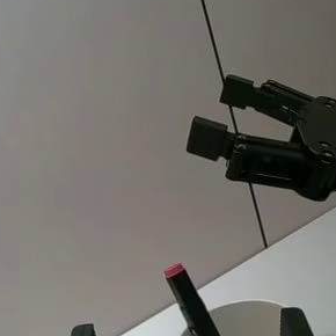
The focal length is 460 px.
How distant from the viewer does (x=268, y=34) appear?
57.6 centimetres

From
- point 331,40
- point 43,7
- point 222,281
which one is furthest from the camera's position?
point 331,40

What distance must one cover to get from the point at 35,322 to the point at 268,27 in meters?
0.44

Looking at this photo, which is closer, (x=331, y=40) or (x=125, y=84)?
(x=125, y=84)

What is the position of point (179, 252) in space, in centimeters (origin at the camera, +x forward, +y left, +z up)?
(55.3, -1.3, -10.4)

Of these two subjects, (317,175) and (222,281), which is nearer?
(317,175)

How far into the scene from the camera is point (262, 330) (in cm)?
32.0

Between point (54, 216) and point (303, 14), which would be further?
point (303, 14)

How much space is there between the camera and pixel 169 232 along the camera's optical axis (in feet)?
1.79

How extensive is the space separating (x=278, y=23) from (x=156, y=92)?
0.19m

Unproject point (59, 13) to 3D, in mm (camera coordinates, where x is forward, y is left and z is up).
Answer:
(461, 109, 155)

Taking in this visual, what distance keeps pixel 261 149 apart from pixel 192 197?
0.33m

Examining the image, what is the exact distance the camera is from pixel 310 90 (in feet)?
2.03

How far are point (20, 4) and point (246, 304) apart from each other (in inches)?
13.55

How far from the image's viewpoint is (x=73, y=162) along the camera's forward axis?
482 millimetres

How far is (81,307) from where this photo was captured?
500mm

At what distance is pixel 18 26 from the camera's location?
44.4 centimetres

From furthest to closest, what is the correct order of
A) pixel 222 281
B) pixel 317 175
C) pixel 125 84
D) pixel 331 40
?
pixel 331 40 → pixel 222 281 → pixel 125 84 → pixel 317 175

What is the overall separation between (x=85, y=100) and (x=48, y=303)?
21.8 centimetres

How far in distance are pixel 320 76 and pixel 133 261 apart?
0.35 meters

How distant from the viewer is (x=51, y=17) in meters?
0.46

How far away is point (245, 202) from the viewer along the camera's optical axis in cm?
59.3

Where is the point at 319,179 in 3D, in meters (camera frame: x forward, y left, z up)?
(0.229, -0.076, -0.006)
